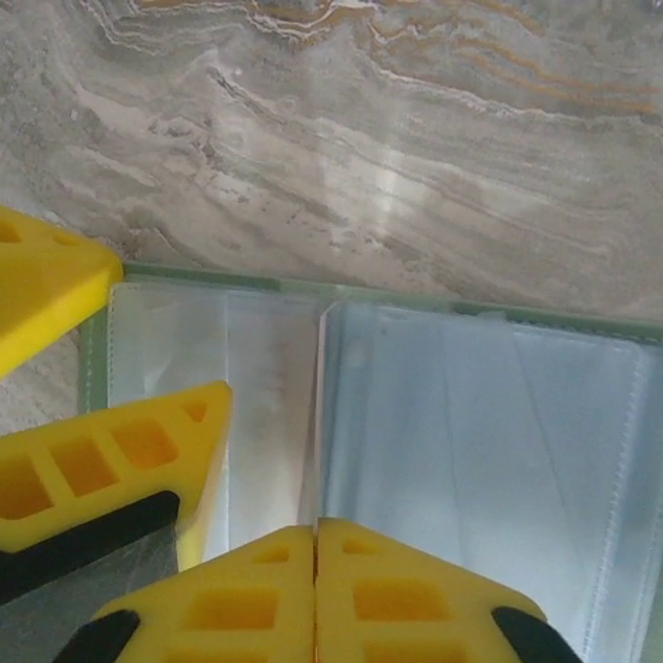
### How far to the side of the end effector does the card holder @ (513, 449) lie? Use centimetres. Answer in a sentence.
The off-center distance of the card holder @ (513, 449) from the gripper centerline is 4.5 centimetres to the right.

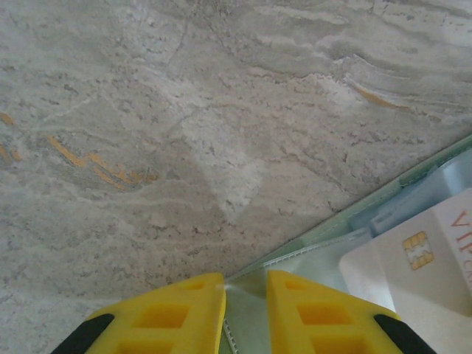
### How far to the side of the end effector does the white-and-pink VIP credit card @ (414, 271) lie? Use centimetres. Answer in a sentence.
The off-center distance of the white-and-pink VIP credit card @ (414, 271) from the gripper centerline is 5.7 centimetres to the right.

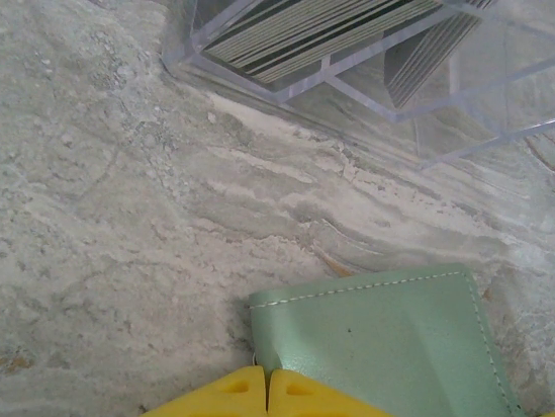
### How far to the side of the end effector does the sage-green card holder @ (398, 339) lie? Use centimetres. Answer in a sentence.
The off-center distance of the sage-green card holder @ (398, 339) from the gripper centerline is 3.4 centimetres to the right.

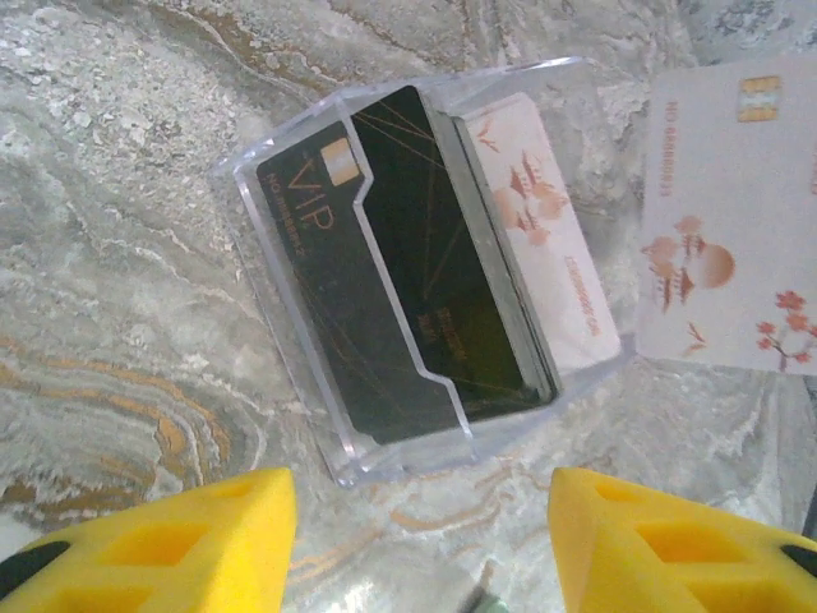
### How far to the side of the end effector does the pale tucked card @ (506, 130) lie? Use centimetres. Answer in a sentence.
The off-center distance of the pale tucked card @ (506, 130) from the gripper centerline is 2.6 centimetres to the right.

